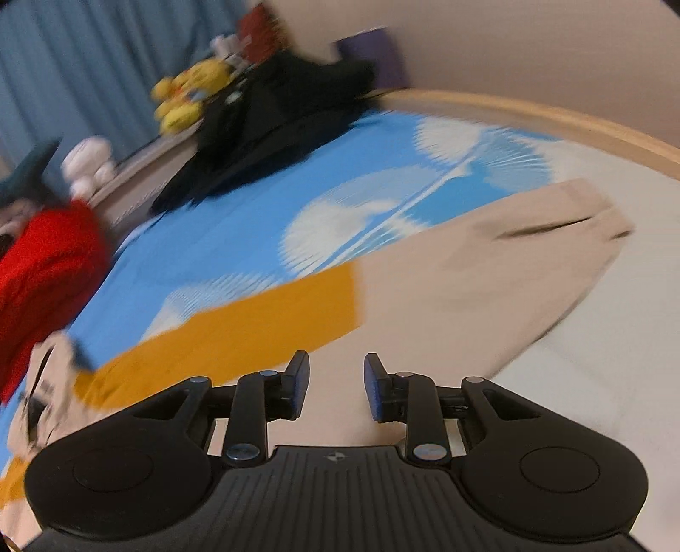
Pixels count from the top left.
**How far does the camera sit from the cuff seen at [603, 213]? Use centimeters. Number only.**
28.2

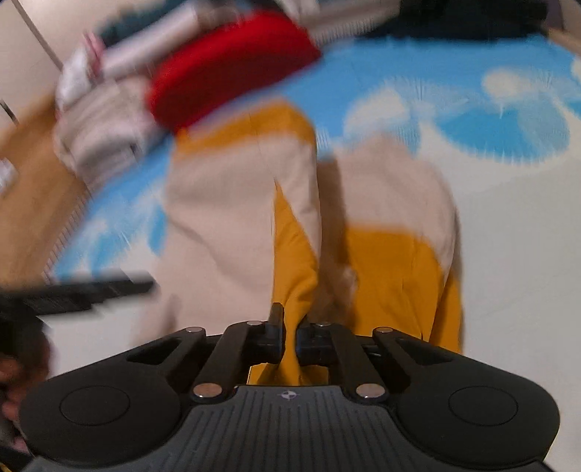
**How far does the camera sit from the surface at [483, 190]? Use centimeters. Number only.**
26.7

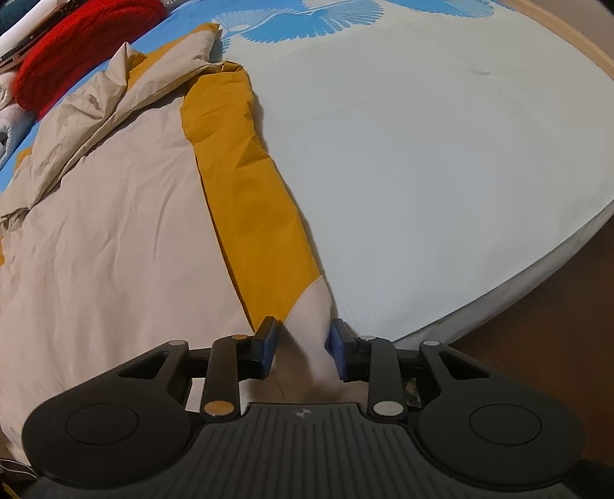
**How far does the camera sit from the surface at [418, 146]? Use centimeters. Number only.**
21.1

